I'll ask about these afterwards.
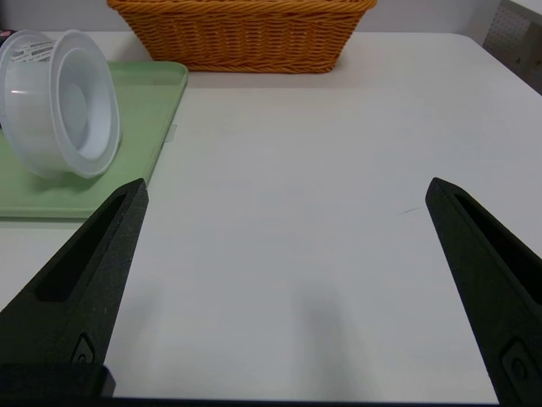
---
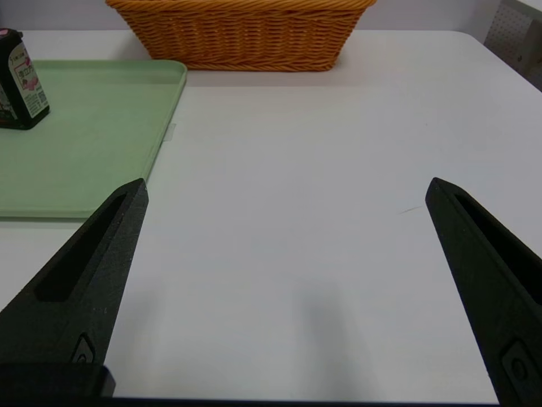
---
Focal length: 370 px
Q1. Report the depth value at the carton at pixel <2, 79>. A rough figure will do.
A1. 30cm.

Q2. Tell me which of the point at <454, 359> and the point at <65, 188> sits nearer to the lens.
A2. The point at <454, 359>.

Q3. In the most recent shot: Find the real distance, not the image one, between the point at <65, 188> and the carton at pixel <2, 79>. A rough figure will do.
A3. 12cm.

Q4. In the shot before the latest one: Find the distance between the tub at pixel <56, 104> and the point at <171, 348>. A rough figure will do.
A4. 17cm.

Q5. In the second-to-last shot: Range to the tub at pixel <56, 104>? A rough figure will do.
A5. 23cm.

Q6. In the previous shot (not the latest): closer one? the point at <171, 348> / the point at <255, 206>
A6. The point at <171, 348>.

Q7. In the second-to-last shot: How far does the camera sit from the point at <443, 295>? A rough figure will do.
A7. 22cm.

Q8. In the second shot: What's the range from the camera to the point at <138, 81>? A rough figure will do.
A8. 42cm.

